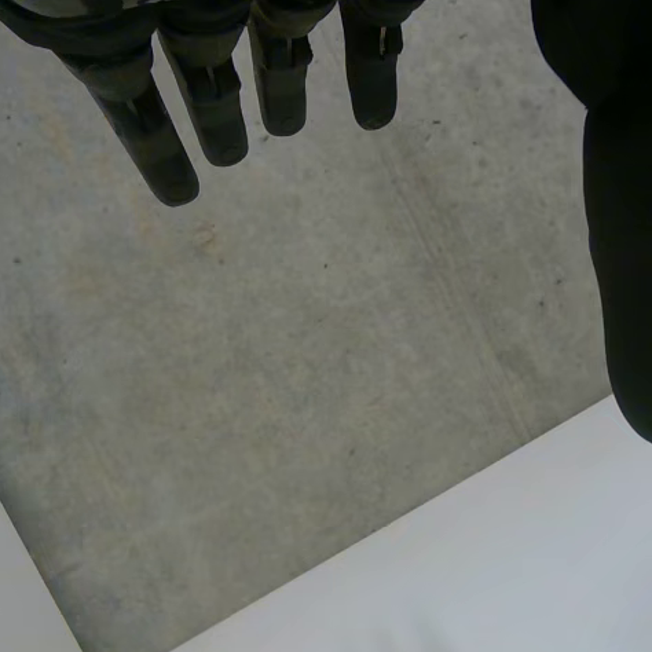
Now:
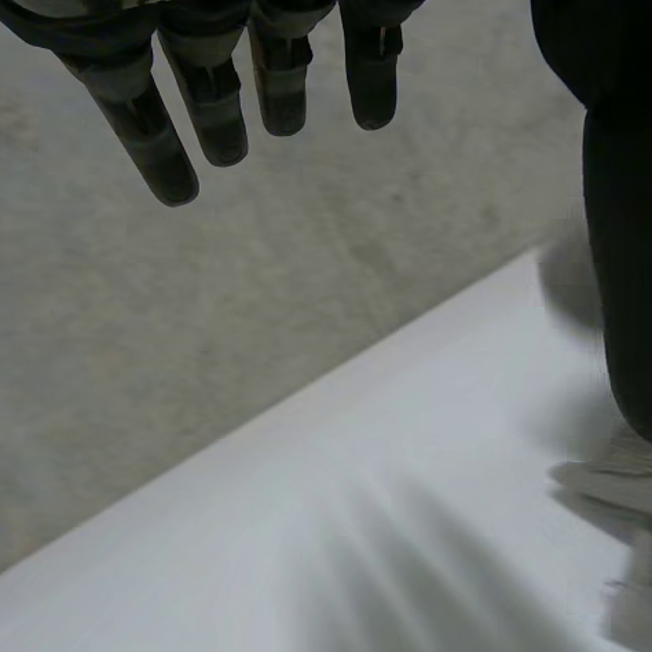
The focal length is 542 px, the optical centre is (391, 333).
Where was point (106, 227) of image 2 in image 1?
[272, 331]
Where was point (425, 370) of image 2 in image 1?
[590, 490]
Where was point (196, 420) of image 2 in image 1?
[339, 519]
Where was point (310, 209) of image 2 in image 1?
[457, 315]
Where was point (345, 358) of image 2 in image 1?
[487, 463]
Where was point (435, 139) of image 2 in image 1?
[579, 246]
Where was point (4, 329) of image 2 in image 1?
[178, 423]
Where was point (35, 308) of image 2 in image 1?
[205, 404]
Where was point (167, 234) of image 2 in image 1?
[324, 337]
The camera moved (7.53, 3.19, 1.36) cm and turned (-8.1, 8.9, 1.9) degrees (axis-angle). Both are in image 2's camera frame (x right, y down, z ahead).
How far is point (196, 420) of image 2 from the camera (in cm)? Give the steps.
Match in image 1: (339, 519)
Lens distortion: small
Corrected for the turn = (339, 519) rotated by (8.1, -8.9, -1.9) degrees = (261, 443)
Parallax in x = 261 − 196 = 65 px
Pixels from centre = 261 − 391 = -130 px
Depth = (focal length × move right − pixels from centre × move ahead) ÷ parallax = (542 × 7.53 − (-130) × 1.36) ÷ 65 = (4081.26 − (-176.8)) ÷ 65 = 4258.06 ÷ 65 = 65.5 cm
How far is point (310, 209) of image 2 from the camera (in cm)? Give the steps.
Match in image 1: (457, 315)
Lens distortion: small
Corrected for the turn = (457, 315) rotated by (8.1, -8.9, -1.9) degrees = (371, 237)
Parallax in x = 371 − 310 = 61 px
Pixels from centre = 371 − 391 = -20 px
Depth = (focal length × move right − pixels from centre × move ahead) ÷ parallax = (542 × 7.53 − (-20) × 1.36) ÷ 61 = (4081.26 − (-27.2)) ÷ 61 = 4108.46 ÷ 61 = 67.4 cm
